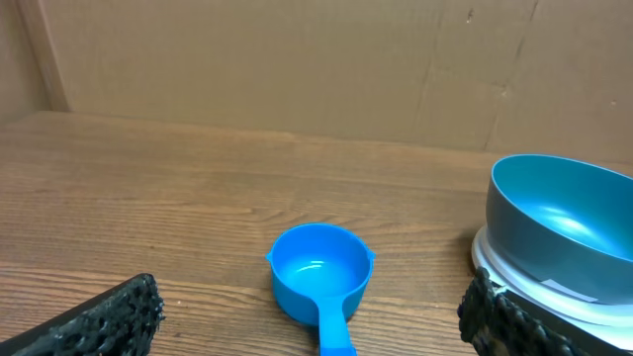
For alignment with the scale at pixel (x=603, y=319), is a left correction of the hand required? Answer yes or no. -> No
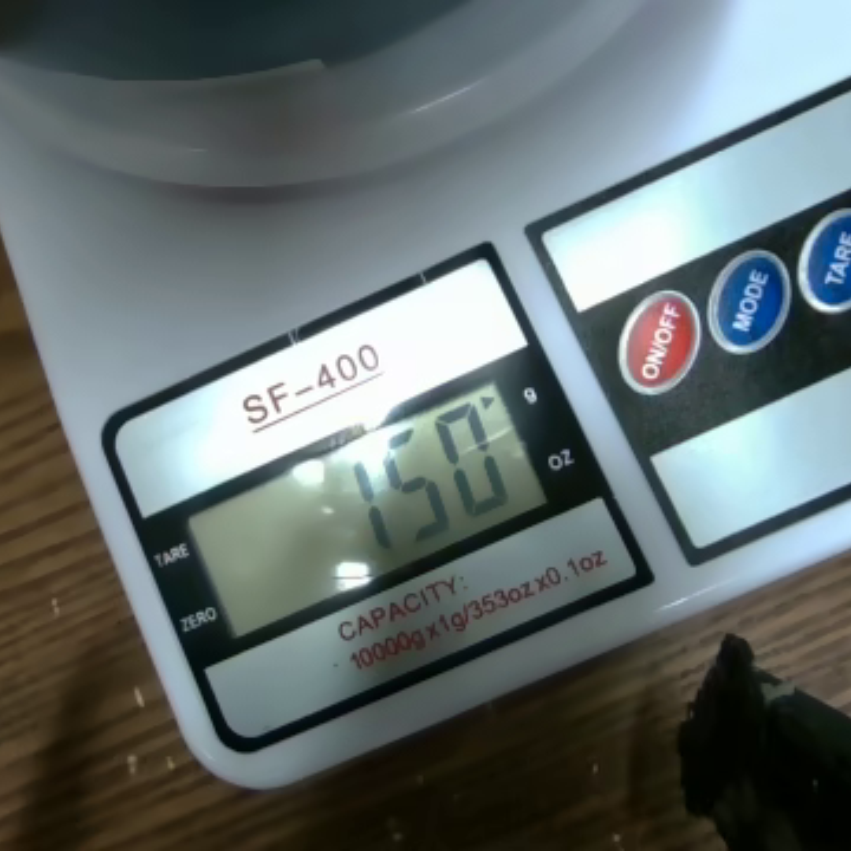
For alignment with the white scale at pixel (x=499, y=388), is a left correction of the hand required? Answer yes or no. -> No
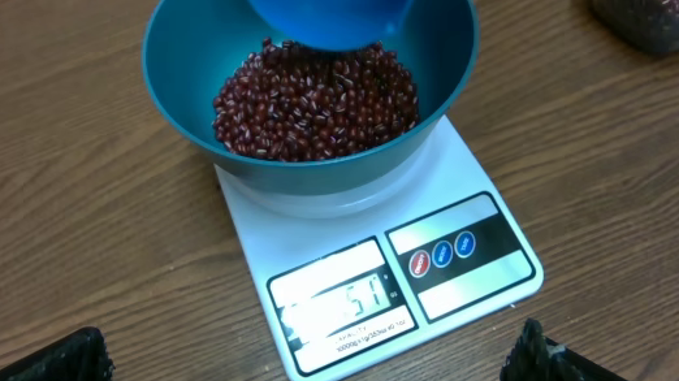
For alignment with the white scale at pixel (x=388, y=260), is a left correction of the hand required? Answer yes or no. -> No
